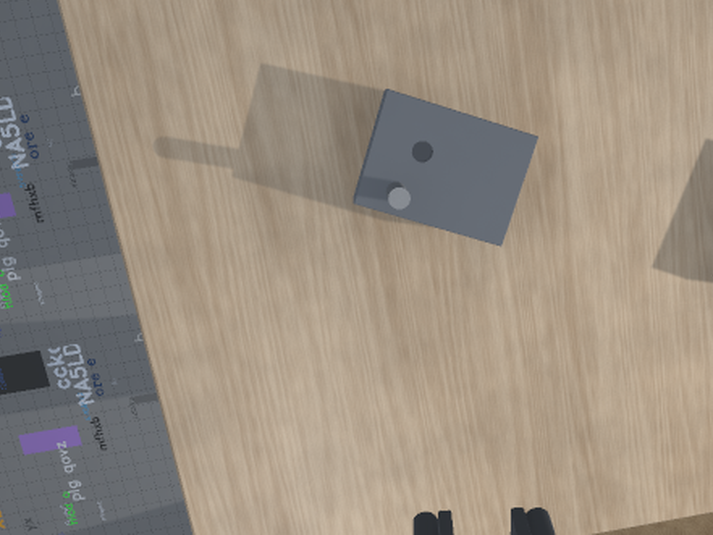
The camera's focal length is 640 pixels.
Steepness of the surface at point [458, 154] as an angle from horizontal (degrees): 0
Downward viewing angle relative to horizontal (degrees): 76
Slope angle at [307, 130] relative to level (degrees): 0
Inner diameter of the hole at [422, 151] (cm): 1.0
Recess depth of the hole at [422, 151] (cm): 0.8
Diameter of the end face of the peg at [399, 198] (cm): 1.0
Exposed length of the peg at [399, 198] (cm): 2.4
